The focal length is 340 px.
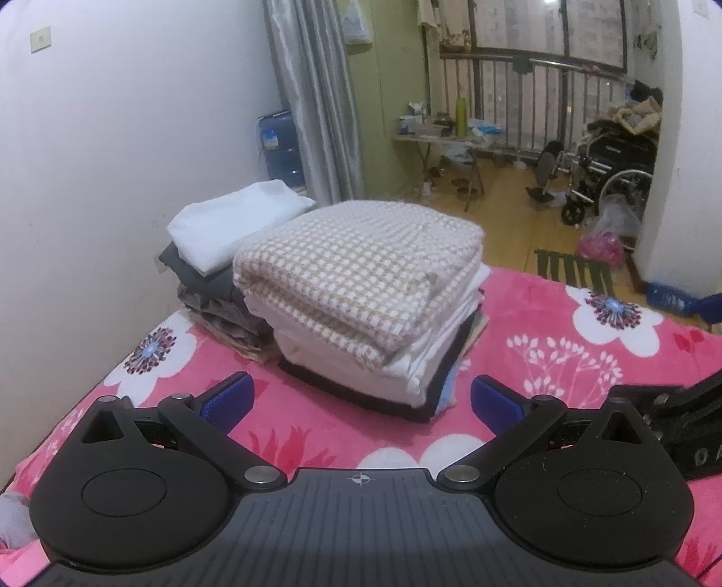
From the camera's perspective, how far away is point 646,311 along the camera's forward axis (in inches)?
19.16

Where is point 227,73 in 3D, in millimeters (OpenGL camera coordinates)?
(-563, 952, -1118)

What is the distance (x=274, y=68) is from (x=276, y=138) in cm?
38.8

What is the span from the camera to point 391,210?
0.50 m

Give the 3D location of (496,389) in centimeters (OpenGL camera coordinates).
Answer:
(5.0, -3.3, -11.6)

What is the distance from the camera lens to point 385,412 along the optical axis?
40.9 centimetres

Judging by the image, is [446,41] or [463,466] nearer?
[463,466]

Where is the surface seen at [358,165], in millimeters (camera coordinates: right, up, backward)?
(-16, 656, -1574)

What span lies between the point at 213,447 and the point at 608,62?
122.43 inches

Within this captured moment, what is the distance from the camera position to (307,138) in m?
1.34

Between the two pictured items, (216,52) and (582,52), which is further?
(582,52)

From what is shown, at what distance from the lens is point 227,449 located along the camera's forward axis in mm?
69

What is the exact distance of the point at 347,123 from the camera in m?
1.43

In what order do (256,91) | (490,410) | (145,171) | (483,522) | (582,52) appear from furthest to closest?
(582,52), (256,91), (145,171), (490,410), (483,522)

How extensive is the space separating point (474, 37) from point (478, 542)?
312.5cm

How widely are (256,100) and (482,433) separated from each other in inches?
60.53

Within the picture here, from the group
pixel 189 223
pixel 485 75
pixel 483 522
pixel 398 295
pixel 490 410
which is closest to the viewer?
pixel 483 522

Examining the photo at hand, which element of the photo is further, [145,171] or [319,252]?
[145,171]

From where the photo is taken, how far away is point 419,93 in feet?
6.18

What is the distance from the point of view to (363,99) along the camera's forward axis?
1.50m

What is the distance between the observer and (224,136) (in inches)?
48.72

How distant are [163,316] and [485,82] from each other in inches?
111.75

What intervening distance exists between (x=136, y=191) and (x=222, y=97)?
53.4 centimetres
